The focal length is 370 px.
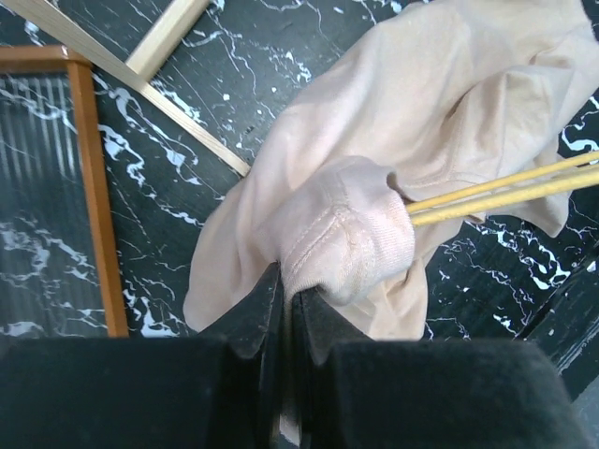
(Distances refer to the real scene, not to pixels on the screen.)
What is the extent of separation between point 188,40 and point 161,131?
9.2 cm

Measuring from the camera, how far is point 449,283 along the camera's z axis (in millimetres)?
431

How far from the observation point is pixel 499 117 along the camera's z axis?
30.7cm

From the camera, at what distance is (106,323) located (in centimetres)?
36.5

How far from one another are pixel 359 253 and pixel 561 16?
36.3 centimetres

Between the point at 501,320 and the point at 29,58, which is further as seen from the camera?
the point at 501,320

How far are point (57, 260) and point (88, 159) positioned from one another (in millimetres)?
118

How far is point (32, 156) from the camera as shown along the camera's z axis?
1.175 feet

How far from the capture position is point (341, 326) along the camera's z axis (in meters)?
0.084

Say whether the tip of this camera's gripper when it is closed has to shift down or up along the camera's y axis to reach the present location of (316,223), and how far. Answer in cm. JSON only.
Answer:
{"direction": "up", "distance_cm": 2.0}

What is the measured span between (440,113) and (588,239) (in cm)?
29.0

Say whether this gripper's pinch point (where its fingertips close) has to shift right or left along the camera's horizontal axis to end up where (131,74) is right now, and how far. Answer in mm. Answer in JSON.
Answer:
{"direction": "left", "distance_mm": 133}

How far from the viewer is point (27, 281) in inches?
14.83

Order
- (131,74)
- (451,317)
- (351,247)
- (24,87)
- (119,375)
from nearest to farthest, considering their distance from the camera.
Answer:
1. (119,375)
2. (351,247)
3. (131,74)
4. (24,87)
5. (451,317)

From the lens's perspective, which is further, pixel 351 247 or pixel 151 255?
pixel 151 255

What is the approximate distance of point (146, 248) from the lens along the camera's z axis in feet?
1.265

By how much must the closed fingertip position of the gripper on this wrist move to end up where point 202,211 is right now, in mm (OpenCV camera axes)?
(-93, -35, 237)

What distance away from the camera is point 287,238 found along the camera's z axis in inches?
5.20

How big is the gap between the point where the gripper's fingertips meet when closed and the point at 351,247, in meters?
0.033

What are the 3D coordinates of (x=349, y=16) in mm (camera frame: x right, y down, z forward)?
(58, -214, 370)

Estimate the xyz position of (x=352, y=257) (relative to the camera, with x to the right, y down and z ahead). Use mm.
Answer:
(21, 11, 127)

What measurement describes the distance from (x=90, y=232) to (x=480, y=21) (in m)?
0.422

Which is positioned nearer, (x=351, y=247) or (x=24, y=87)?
(x=351, y=247)

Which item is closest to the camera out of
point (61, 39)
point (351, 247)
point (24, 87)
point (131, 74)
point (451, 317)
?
point (351, 247)

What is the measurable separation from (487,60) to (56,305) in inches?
19.15

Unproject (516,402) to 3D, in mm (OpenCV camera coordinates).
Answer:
(18, 15, 30)

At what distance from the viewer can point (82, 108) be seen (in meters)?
0.330
